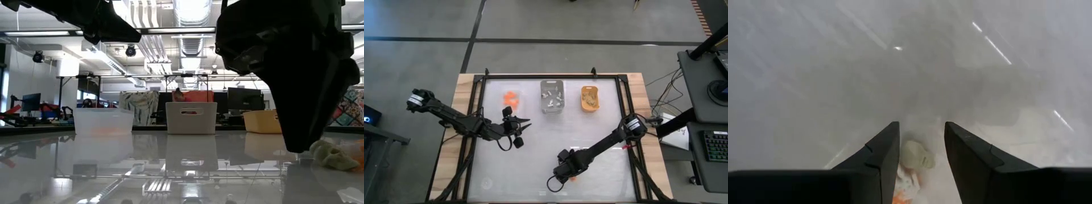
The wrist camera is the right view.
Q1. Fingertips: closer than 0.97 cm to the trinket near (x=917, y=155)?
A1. No.

